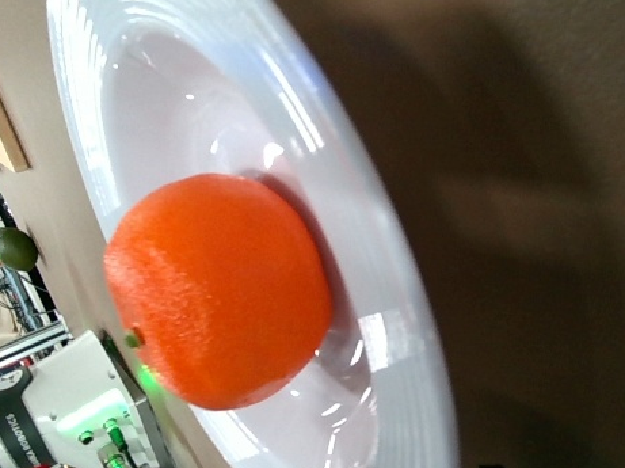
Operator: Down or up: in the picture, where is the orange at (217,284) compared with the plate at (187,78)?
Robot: Down
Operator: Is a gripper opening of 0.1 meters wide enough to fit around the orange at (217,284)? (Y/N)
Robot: Y
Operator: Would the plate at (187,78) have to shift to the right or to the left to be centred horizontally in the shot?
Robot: Right
